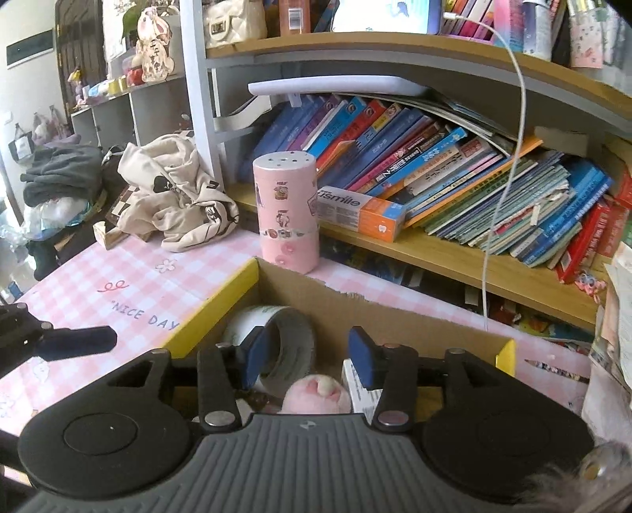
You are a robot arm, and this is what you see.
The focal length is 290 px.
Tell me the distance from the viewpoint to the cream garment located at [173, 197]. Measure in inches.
About 19.6 in
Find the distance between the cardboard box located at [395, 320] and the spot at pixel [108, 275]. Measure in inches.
About 19.2 in
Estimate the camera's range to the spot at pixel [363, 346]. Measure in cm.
About 10.2 cm
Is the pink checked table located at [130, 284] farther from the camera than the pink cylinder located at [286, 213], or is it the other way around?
The pink checked table
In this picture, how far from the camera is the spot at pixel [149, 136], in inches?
About 29.8 in
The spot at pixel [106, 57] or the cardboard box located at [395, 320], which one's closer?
The cardboard box located at [395, 320]
